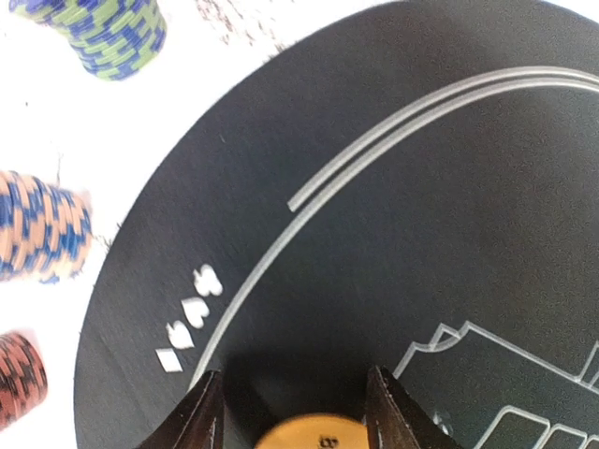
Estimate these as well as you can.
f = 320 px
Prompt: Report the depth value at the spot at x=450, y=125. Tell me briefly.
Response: Approximately 10.0 centimetres.

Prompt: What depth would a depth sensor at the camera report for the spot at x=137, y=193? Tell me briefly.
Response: Roughly 10.8 centimetres from the viewpoint.

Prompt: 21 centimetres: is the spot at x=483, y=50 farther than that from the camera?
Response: No.

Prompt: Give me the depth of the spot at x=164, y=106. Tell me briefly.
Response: Close to 11.0 centimetres.

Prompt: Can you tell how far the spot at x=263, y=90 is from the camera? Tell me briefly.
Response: Maybe 10.6 centimetres.

